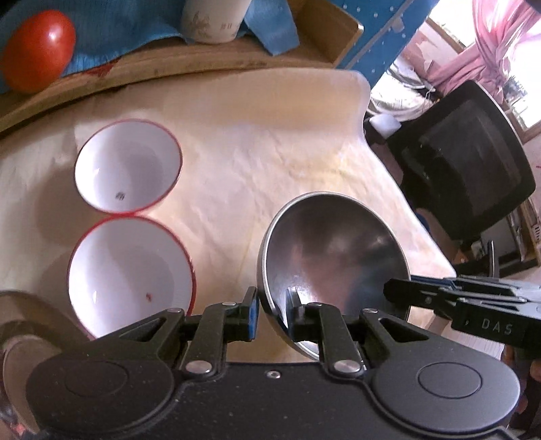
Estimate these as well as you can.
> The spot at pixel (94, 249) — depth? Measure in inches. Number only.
6
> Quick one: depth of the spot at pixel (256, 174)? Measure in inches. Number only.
10
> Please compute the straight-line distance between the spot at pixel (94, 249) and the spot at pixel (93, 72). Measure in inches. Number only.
6
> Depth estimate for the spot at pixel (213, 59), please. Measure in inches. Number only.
8
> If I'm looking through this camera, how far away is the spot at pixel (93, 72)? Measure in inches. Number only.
6
